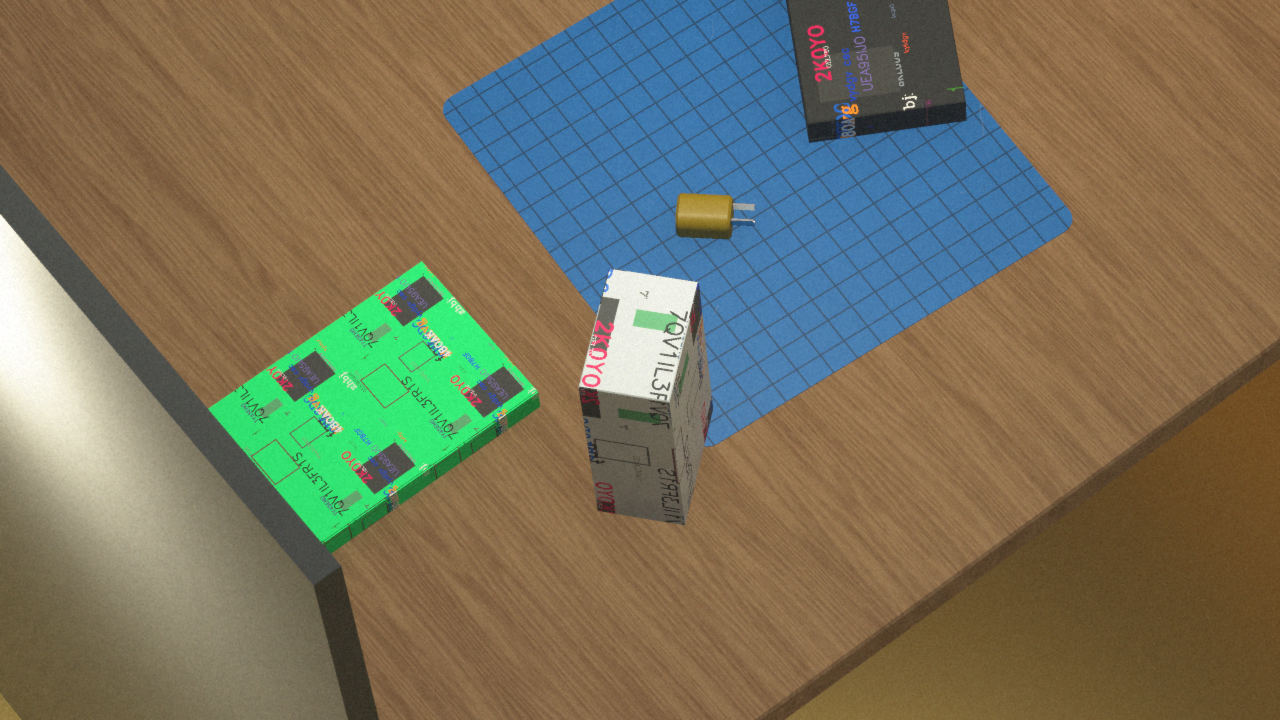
> Give me the range from the camera to the book @ (376, 406).
Close to 3.99 m.
> So how far away from us is the box @ (646, 396) in this picture?
Somewhere near 3.79 m.
> How far from the camera would you say the charger @ (708, 216) is?
4.04 m or so.
> Quick one: depth of the surface at (749, 587)?
Maybe 3.92 m.
> Is the surface at (758, 131) less than 3 m away from where the picture was taken?
no
> what depth is the surface at (920, 278) at
Close to 4.03 m.
> Looking at this photo, what's the depth of the surface at (797, 5)?
Roughly 4.12 m from the viewpoint.
